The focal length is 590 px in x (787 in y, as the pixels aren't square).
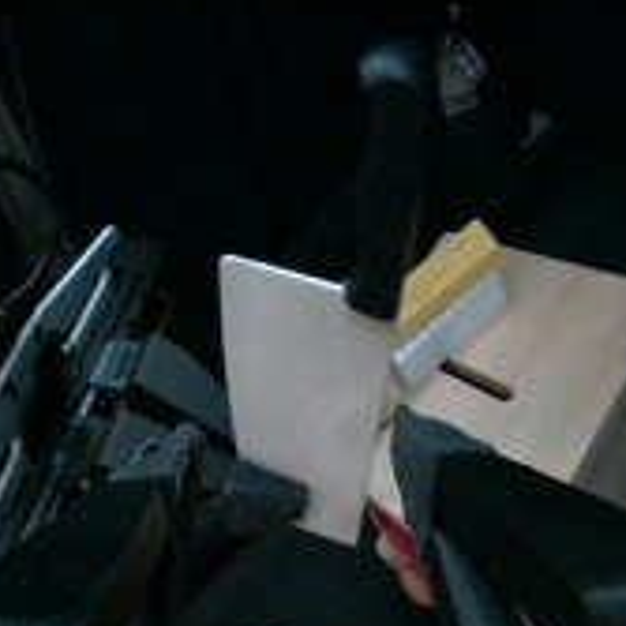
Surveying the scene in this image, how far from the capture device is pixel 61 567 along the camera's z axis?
0.264 ft

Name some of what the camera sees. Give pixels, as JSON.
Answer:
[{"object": "black handle", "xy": [399, 166]}, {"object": "white blade", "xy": [305, 402]}]

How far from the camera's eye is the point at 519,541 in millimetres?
90

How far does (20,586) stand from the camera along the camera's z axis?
0.249 feet

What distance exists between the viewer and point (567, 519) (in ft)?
0.296

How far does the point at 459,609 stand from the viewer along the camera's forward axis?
4.52 inches

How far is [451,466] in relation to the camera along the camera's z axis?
0.115 m
